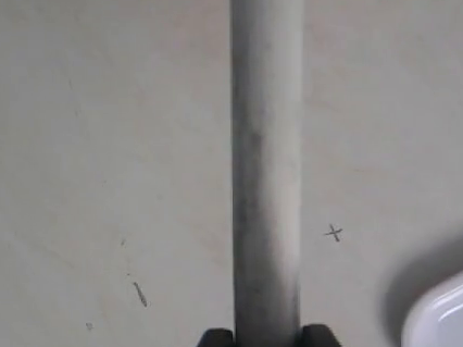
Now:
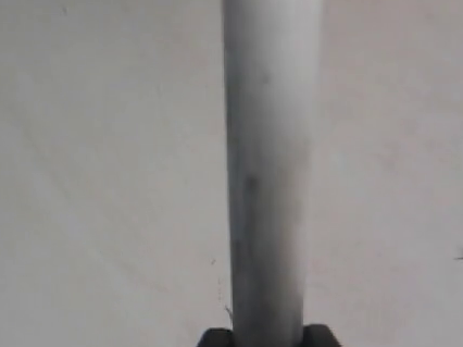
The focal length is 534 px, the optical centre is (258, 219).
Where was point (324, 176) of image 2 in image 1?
[219, 169]
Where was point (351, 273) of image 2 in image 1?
hidden
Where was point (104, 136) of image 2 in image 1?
[23, 132]
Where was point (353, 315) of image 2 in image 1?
hidden
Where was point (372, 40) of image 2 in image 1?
hidden
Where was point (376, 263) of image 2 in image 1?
hidden
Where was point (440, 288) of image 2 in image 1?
[312, 260]
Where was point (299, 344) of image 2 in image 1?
on the gripper
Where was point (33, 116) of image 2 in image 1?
out of view
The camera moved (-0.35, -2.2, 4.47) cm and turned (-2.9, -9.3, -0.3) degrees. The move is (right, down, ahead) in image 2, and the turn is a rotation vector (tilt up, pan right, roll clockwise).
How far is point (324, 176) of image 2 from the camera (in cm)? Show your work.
Match in image 1: (219, 169)
Lens distortion: small
Without the rotation = (219, 169) rotated by (2.9, 9.3, 0.3) degrees = (306, 141)
Parallax in y = 141 - 176 = -35 px
Pixels from centre = 141 - 219 = -78 px
Depth = (focal length * move down - pixels from centre * move ahead) / parallax = (534 * (-2.2) - (-78) * 4.47) / (-35) = (-1174.8 - (-348.66)) / (-35) = -826.14 / (-35) = 23.6 cm
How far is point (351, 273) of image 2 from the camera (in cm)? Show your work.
Match in image 1: hidden, so can't triangulate
Depth by eye: about 23.4 cm
